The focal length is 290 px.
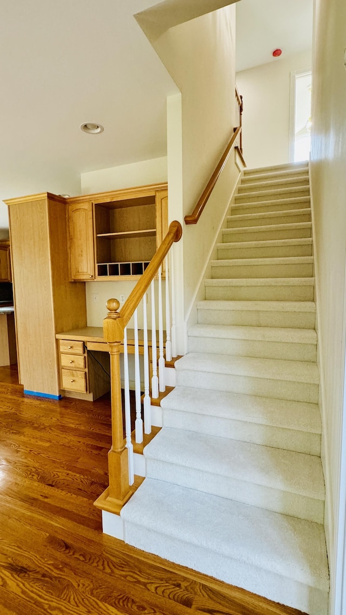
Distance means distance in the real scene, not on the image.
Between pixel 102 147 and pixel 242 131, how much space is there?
3.78 m

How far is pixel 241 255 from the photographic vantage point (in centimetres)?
303

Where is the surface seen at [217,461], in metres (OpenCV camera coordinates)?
(0.23, 0.80, 1.52)

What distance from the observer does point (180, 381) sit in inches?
81.8

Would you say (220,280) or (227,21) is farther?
(227,21)

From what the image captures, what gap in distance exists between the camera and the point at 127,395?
62.4 inches

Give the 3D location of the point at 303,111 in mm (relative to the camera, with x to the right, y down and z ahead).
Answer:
(2291, -3448, 5141)

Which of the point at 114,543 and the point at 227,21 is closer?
the point at 114,543

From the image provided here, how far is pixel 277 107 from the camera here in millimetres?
5270

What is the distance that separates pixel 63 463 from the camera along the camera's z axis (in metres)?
2.19

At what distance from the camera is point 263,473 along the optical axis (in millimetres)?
1423

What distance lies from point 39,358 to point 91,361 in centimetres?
66

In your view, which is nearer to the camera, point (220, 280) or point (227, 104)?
point (220, 280)

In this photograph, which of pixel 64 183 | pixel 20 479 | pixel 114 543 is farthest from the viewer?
pixel 64 183

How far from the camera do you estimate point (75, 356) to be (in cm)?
321

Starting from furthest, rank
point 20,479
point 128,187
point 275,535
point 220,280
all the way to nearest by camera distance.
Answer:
point 128,187 > point 220,280 > point 20,479 > point 275,535

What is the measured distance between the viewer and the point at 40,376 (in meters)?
3.44

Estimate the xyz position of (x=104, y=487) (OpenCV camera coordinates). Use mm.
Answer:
(-454, 1186, 1923)

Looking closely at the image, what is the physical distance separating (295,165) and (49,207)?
3.36 meters

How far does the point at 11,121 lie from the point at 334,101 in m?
2.36

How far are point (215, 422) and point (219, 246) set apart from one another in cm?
192

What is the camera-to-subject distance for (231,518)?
1.37 metres

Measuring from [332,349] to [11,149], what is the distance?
3.31m
